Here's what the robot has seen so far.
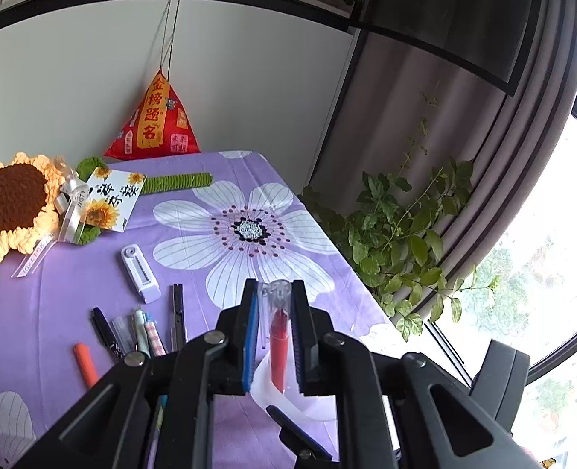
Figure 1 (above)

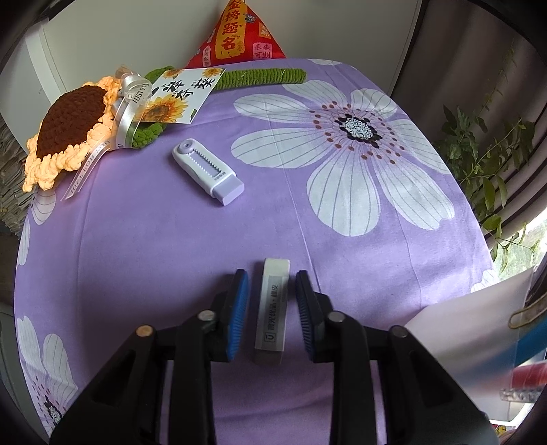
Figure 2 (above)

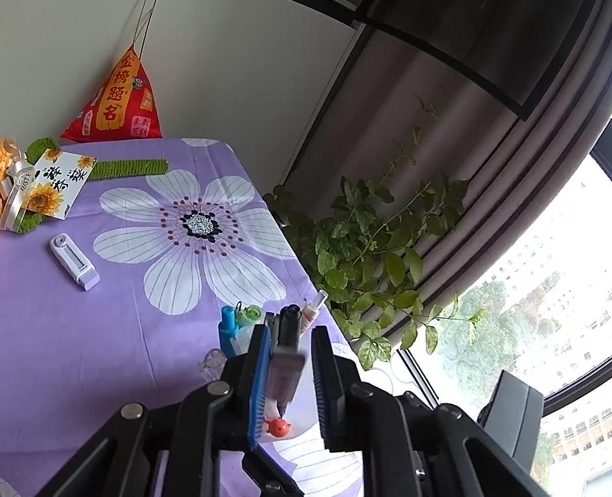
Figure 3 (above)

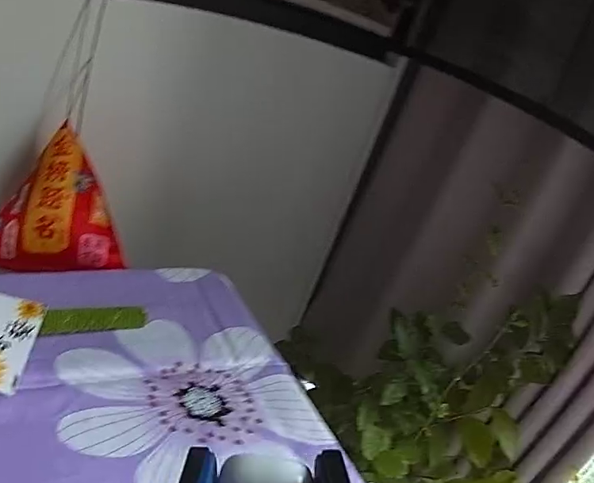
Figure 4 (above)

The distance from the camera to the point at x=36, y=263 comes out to fifty-three centimetres.
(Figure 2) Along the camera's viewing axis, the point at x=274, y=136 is eighteen centimetres out.
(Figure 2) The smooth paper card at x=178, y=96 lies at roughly seventeen centimetres from the camera.
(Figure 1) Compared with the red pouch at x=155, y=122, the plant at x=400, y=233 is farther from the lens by fourteen centimetres.
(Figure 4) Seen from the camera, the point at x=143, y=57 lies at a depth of sixty-two centimetres.
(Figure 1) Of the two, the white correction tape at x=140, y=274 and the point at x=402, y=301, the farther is the point at x=402, y=301.
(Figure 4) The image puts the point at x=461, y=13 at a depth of seventy-five centimetres.
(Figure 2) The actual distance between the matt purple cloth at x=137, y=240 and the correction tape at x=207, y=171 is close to seven centimetres.
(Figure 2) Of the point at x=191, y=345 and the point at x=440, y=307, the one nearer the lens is the point at x=191, y=345.
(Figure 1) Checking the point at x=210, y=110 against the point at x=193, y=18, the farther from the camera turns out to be the point at x=210, y=110.
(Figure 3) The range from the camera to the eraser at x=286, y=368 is twelve centimetres.
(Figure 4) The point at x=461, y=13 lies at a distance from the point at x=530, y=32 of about fourteen centimetres.
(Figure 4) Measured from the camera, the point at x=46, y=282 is forty-seven centimetres away.
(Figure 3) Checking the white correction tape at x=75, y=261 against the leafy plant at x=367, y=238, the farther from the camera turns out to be the leafy plant.
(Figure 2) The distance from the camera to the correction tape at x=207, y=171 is fifteen centimetres.
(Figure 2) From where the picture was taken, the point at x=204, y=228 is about fourteen centimetres away.
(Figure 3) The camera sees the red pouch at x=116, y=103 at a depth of thirty-seven centimetres.
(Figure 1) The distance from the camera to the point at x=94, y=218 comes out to twenty-six centimetres.
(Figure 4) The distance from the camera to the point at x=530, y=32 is sixty-five centimetres.
